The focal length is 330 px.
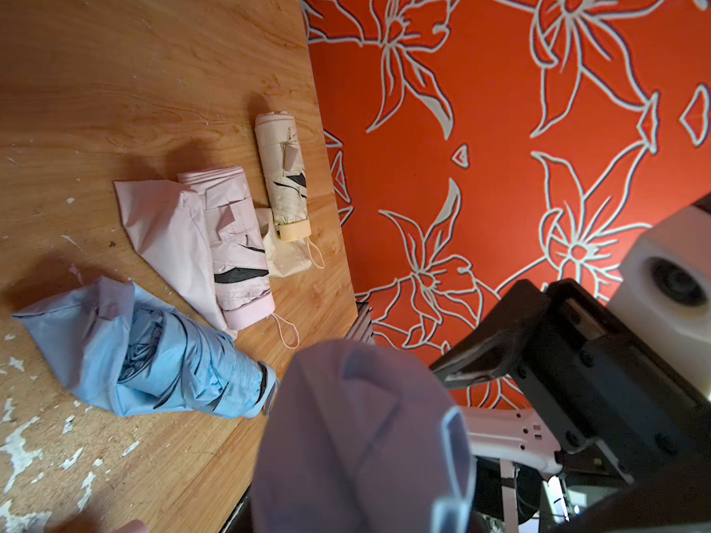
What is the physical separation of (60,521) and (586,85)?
81.0 centimetres

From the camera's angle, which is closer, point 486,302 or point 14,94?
point 14,94

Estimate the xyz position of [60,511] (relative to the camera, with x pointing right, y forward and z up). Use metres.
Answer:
(-0.191, 0.223, -0.148)

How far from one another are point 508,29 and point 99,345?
708mm

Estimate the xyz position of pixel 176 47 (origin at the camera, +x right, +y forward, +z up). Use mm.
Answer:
(-180, 321, 208)

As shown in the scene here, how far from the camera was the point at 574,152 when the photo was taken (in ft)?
1.913

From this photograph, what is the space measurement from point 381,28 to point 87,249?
62.4 centimetres

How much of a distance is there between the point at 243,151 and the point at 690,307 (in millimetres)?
420

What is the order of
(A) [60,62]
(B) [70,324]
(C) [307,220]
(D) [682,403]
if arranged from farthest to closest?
(C) [307,220] → (A) [60,62] → (B) [70,324] → (D) [682,403]

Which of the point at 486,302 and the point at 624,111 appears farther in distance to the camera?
the point at 486,302

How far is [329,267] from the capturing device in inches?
24.56

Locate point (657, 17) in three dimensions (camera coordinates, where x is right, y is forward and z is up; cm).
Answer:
(47.9, 49.1, 37.0)

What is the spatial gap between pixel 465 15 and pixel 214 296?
61.9cm

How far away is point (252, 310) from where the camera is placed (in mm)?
358

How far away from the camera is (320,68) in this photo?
68.2cm

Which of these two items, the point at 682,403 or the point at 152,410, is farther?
the point at 152,410

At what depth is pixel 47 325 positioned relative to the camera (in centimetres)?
20.2

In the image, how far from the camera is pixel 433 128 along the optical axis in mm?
647

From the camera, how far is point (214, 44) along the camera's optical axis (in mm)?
370

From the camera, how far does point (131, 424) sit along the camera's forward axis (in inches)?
10.50

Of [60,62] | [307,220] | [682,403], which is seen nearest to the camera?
[682,403]

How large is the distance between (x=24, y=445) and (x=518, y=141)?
2.379 feet

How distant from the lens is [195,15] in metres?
0.345
